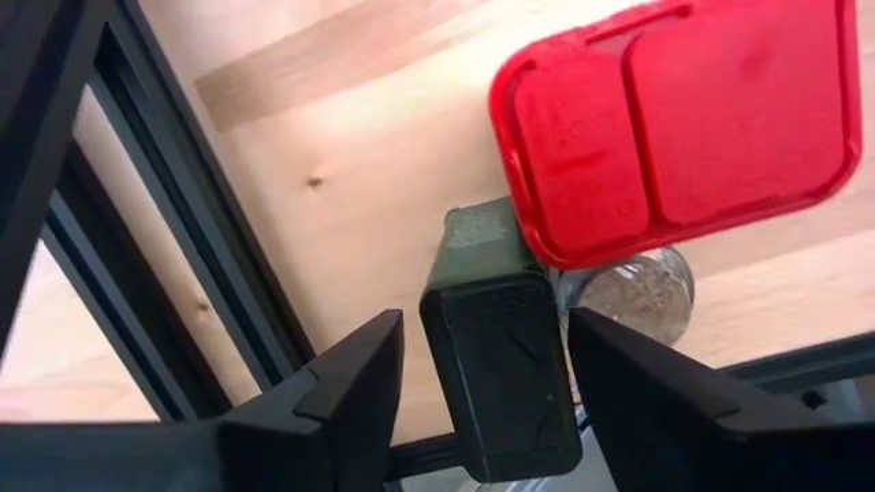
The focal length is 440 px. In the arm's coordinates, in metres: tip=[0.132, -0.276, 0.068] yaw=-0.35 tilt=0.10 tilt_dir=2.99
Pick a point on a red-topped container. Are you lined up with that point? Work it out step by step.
Red-topped container: pixel (676, 110)
Spot straight below the gripper: (482, 327)
Error right in the image ≈ 0.037 m
Error up in the image ≈ 0.052 m
Image right, in the arm's axes = (cos(yaw), sin(yaw)) = (cos(-0.35), sin(-0.35)) = (0.939, -0.343)
Image up, in the arm's axes = (-sin(yaw), cos(yaw)) = (0.343, 0.939)
Move = error right · image right + error up · image up = 0.037 · (0.939, -0.343) + 0.052 · (0.343, 0.939) = (0.053, 0.036) m
Target = tip + move = (0.132, -0.276) + (0.053, 0.036) = (0.185, -0.240) m
Distance to move = √(0.053² + 0.036²) = 0.064 m
Lined up (within 0.02 m)? 0.064 ≥ 0.02, so no
